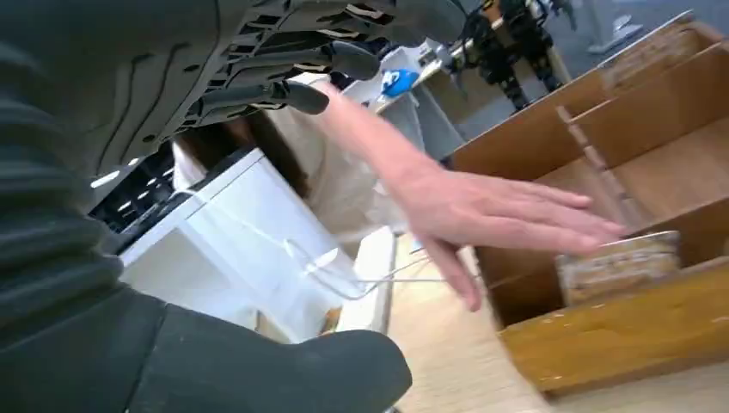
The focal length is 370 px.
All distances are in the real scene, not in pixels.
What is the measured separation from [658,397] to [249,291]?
0.384 meters

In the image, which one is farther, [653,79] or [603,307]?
[653,79]

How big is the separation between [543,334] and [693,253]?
97mm

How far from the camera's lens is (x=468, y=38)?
1761mm

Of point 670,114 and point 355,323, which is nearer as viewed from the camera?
point 670,114

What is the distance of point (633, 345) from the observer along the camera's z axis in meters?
0.208

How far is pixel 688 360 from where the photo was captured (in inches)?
8.26

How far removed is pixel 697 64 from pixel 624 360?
0.221 metres

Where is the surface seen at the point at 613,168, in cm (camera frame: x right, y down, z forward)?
(20.4, -3.4, 30.7)

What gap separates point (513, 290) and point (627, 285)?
0.075 metres

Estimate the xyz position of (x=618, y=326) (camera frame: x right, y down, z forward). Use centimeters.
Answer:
(13.7, 6.6, 20.2)

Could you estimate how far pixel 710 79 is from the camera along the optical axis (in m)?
0.270

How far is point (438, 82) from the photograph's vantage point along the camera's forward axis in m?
2.406

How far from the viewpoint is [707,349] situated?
203 millimetres

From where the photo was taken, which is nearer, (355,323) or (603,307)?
(603,307)

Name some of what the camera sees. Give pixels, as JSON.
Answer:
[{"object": "card", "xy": [618, 262]}]

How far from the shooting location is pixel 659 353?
20.9 centimetres

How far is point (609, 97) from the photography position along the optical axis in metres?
0.294
